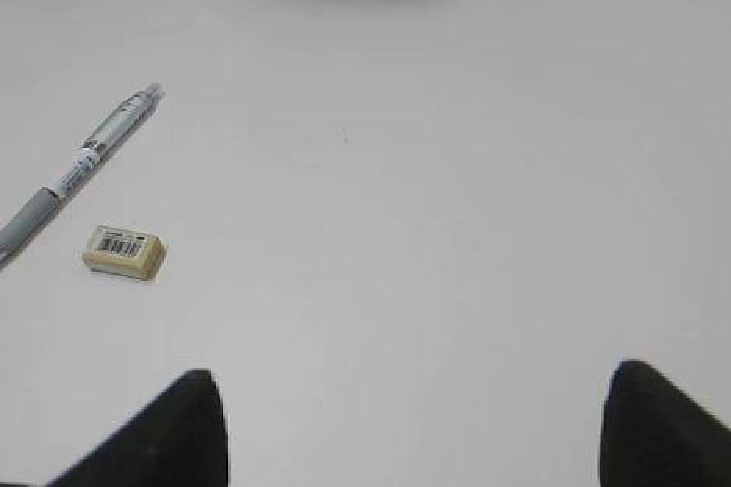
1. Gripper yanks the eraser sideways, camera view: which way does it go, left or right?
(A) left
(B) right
B
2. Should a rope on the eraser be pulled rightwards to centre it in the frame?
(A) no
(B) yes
B
